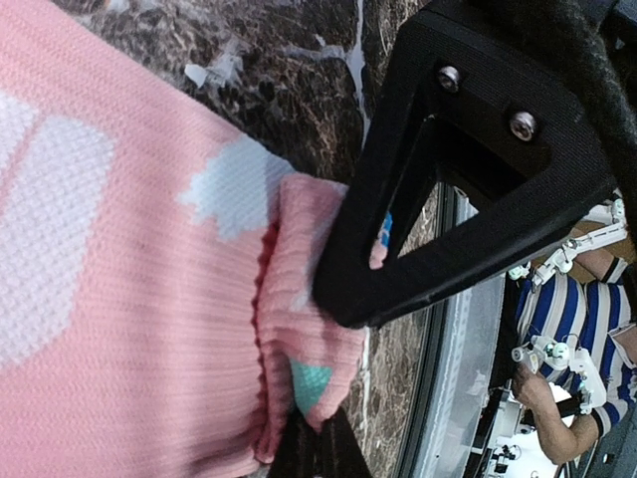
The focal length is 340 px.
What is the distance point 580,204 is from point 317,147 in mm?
76

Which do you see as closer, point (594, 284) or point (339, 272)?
point (339, 272)

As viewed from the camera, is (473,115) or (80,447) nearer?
(80,447)

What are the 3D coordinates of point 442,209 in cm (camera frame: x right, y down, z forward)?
(8.7, -2.0, 21.4)

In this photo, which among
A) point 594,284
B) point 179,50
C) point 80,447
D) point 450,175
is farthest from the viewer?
point 594,284

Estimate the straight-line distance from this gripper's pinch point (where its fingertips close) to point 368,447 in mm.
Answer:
83

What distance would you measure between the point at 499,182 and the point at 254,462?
11.2 centimetres

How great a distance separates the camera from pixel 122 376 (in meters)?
0.046

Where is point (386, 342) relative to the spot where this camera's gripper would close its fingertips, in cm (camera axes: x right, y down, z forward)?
(3.4, -0.6, 6.3)

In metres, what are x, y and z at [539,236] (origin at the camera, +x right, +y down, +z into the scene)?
(0.052, -0.001, 0.065)

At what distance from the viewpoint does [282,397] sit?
0.081 metres

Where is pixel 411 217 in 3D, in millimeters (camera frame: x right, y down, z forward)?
(33, -8, 109)

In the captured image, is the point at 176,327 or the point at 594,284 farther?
the point at 594,284

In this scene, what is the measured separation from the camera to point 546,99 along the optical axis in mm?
56

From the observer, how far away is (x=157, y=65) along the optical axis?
0.196ft

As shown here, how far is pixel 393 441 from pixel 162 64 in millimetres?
215

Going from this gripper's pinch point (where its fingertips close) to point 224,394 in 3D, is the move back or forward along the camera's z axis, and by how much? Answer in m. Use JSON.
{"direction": "back", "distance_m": 0.024}

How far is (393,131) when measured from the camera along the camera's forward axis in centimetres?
7.8

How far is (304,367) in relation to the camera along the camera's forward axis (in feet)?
0.262

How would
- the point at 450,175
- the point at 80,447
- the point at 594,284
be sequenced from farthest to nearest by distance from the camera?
the point at 594,284 > the point at 450,175 > the point at 80,447

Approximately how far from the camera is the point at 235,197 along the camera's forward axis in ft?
0.225

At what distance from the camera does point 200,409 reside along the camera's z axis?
6.1 cm

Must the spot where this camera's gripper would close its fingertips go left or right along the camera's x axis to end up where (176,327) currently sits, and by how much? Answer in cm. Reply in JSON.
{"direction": "left", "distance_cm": 2.6}

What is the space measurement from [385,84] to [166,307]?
0.071 meters

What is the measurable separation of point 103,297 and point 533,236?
8.1 centimetres

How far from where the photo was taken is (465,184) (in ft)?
0.351
